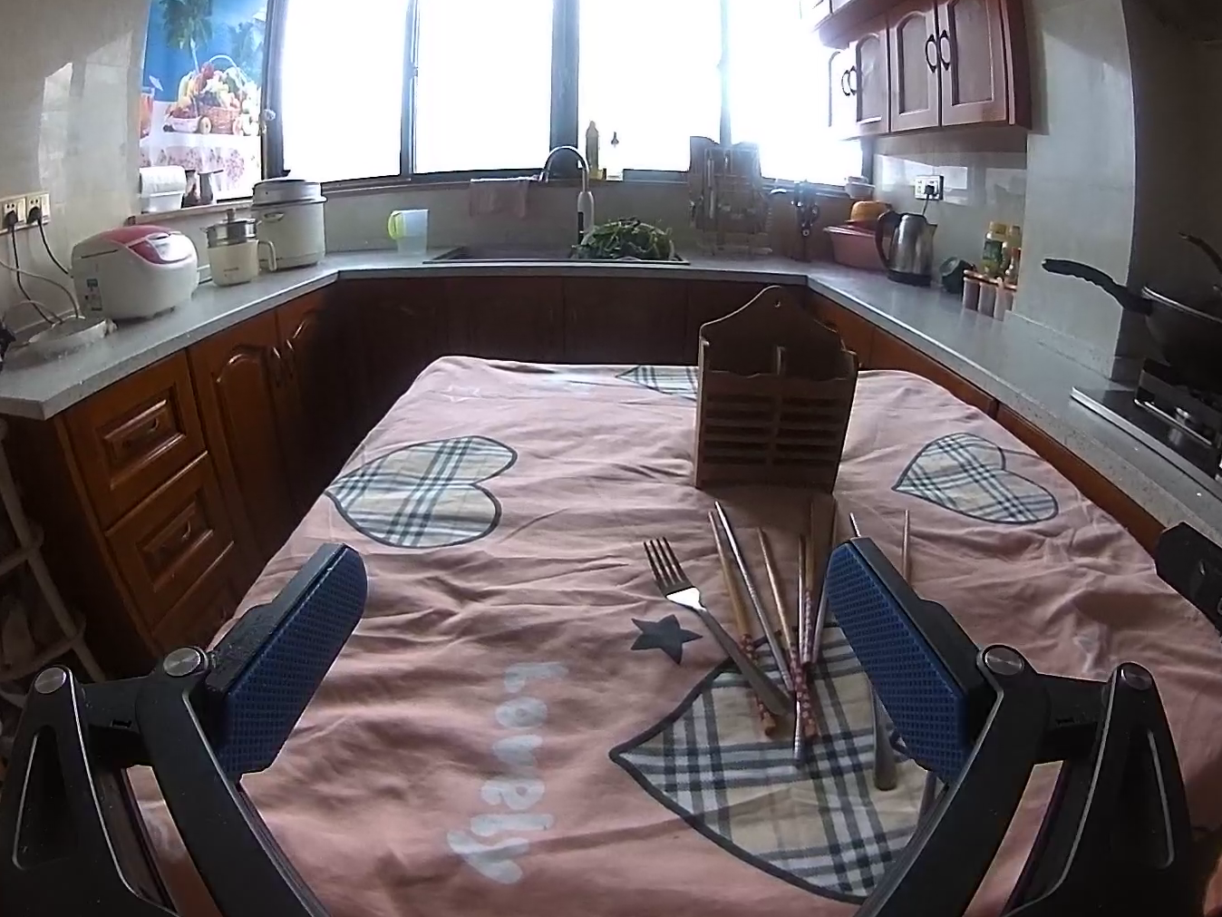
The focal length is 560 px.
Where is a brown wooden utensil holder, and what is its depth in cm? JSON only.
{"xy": [773, 405], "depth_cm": 48.6}
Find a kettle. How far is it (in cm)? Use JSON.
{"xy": [906, 246], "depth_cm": 151.0}
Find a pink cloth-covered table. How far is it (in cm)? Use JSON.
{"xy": [476, 694], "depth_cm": 28.2}
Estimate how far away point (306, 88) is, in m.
2.047
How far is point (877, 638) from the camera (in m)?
0.083
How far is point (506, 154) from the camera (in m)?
2.165
